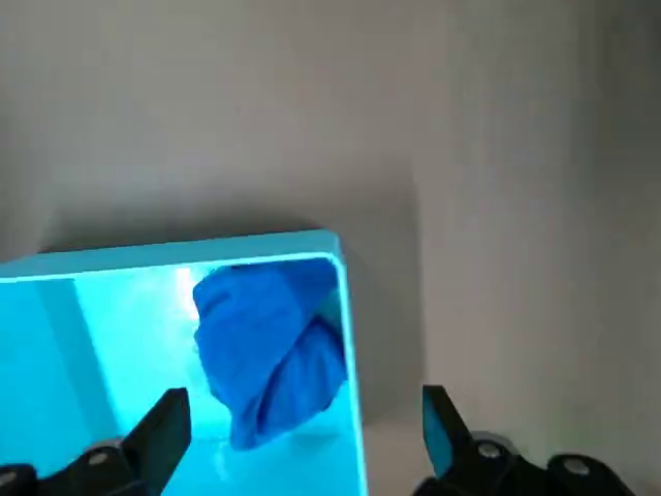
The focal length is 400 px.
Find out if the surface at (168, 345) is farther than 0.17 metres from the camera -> yes
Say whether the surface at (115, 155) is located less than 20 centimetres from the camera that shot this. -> no
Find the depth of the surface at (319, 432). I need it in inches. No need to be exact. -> 16
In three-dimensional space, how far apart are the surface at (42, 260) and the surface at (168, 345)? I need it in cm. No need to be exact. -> 13
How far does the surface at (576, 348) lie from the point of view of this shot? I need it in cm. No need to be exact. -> 37
